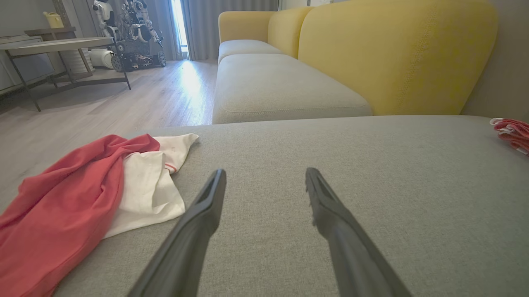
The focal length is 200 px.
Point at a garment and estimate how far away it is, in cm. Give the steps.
Pixel: (151, 205)
Opposite edges: (124, 179), (179, 193)
Size in pixels = √((179 − 124)² + (193 − 179)²) = 57 px
True size ≈ 6.9 cm
Depth = focal length × true size / size in pixels = 200 × 6.9 / 57 = 24.2 cm
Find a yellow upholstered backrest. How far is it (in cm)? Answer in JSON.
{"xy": [403, 48], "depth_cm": 61.6}
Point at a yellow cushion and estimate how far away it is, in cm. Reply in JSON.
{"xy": [287, 19], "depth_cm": 173.5}
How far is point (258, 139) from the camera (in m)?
0.393
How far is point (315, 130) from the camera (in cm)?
42.7
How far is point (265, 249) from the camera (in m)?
0.211
